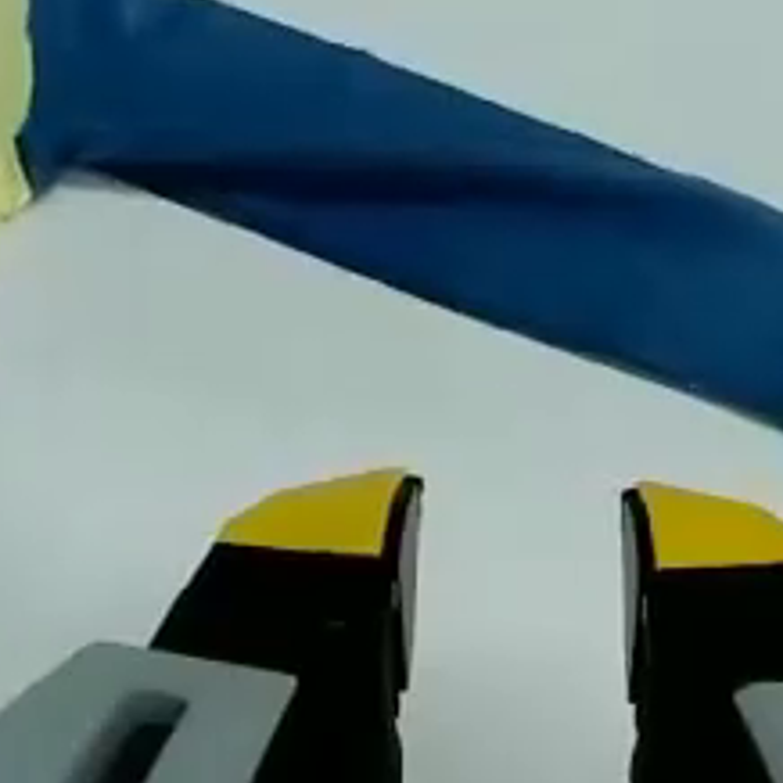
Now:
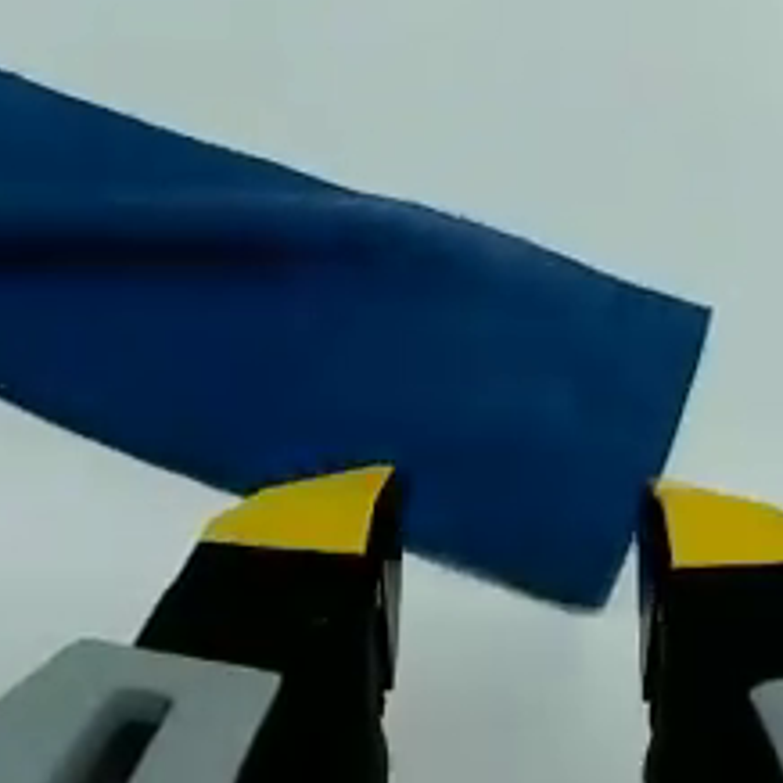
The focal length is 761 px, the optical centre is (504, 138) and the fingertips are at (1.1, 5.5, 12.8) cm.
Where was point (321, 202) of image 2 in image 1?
[632, 172]
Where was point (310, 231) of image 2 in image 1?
[632, 189]
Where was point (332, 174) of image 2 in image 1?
[634, 150]
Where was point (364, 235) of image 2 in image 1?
[667, 199]
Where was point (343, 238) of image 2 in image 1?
[651, 200]
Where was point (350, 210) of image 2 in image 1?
[655, 179]
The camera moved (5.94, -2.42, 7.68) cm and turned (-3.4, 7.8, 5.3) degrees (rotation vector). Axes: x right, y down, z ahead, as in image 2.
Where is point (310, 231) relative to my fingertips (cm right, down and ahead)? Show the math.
Match in image 1: (632, 189)
Lens distortion: small
Without the rotation = (632, 189) rotated by (3.4, -7.8, -5.3) degrees = (529, 136)
Parallax in x = 529 - 310 = 219 px
Pixels from centre = 529 - 504 = 25 px
Depth = (focal length × move right - pixels from centre × move ahead) / parallax = (761 × 5.94 - 25 × 7.68) / 219 = (4520.34 - 192) / 219 = 4328.34 / 219 = 19.8 cm
Right of the camera ≈ -5.2 cm
Down from the camera ≈ 2.5 cm
Offset = (right, down, depth) - fingertips = (-5.2, 2.5, 19.8) - (1.1, 5.5, 12.8) = (-6.3, -3.0, 7.0) cm
Between the fingers? no
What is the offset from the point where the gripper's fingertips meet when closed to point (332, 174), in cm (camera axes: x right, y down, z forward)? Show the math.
Match in image 1: (634, 150)
Lens distortion: small
Without the rotation = (634, 150) rotated by (3.4, -7.8, -5.3) degrees = (528, 98)
Parallax in x = 528 - 332 = 196 px
Pixels from centre = 528 - 504 = 24 px
Depth = (focal length × move right - pixels from centre × move ahead) / parallax = (761 × 5.94 - 24 × 7.68) / 196 = (4520.34 - 184.32) / 196 = 4336.02 / 196 = 22.1 cm
Right of the camera = (x - centre x) × depth / focal length = (332 - 504) × 22.1 / 761 = -5.0 cm
Down from the camera = (y - centre y) × depth / focal length = (174 - 138) × 22.1 / 761 = 1.0 cm
Offset = (right, down, depth) - fingertips = (-5.0, 1.0, 22.1) - (1.1, 5.5, 12.8) = (-6.1, -4.5, 9.3) cm
Between the fingers? no
